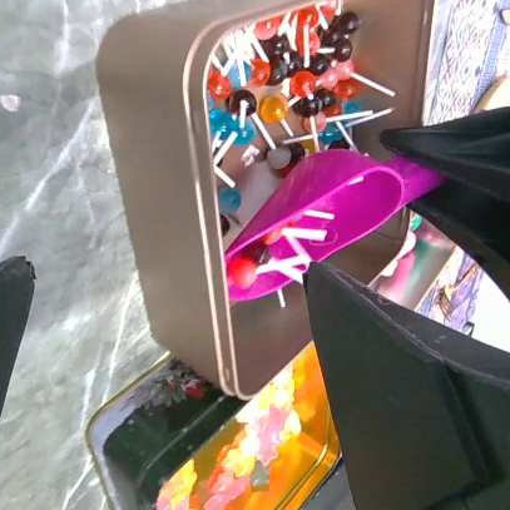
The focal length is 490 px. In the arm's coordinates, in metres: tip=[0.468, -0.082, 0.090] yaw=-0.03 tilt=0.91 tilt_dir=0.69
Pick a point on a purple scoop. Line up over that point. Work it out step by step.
Purple scoop: at (391, 184)
Spot straight below the gripper: (44, 209)
Gap right in the picture: about 0.155 m
Gap up in the picture: about -0.002 m
Picture right, in the arm's axes = (cos(yaw), sin(yaw)) = (cos(-0.03), sin(-0.03)) = (1.000, -0.030)
Picture up, in the arm's axes = (-sin(yaw), cos(yaw)) = (0.030, 1.000)
Move = gap right * picture right + gap up * picture up = 0.155 * (1.000, -0.030) + (-0.002) * (0.030, 1.000) = (0.155, -0.007) m
Goal = tip + move = (0.468, -0.082) + (0.155, -0.007) = (0.623, -0.089) m
Length of the move = sqrt(0.155^2 + (-0.007)^2) = 0.155 m
Already lined up (within 0.02 m)? 0.155 >= 0.02, so no
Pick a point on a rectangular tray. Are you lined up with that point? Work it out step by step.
Rectangular tray: at (154, 55)
Spot straight below the gripper: (44, 209)
Gap right in the picture: about 0.028 m
Gap up in the picture: about 0.061 m
Picture right, in the arm's axes = (cos(yaw), sin(yaw)) = (cos(-0.03), sin(-0.03)) = (1.000, -0.030)
Picture up, in the arm's axes = (-sin(yaw), cos(yaw)) = (0.030, 1.000)
Move = gap right * picture right + gap up * picture up = 0.028 * (1.000, -0.030) + 0.061 * (0.030, 1.000) = (0.030, 0.060) m
Goal = tip + move = (0.468, -0.082) + (0.030, 0.060) = (0.498, -0.022) m
Length of the move = sqrt(0.030^2 + 0.060^2) = 0.067 m
Lined up (within 0.02 m)? 0.067 >= 0.02, so no
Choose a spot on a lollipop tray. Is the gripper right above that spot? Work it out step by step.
Lollipop tray: at (193, 72)
Spot straight below the gripper: (44, 209)
Gap right in the picture: about 0.030 m
Gap up in the picture: about 0.056 m
Picture right, in the arm's axes = (cos(yaw), sin(yaw)) = (cos(-0.03), sin(-0.03)) = (1.000, -0.030)
Picture up, in the arm's axes = (-sin(yaw), cos(yaw)) = (0.030, 1.000)
Move = gap right * picture right + gap up * picture up = 0.030 * (1.000, -0.030) + 0.056 * (0.030, 1.000) = (0.032, 0.055) m
Goal = tip + move = (0.468, -0.082) + (0.032, 0.055) = (0.500, -0.027) m
Length of the move = sqrt(0.032^2 + 0.055^2) = 0.064 m
Lined up (within 0.02 m)? 0.064 >= 0.02, so no
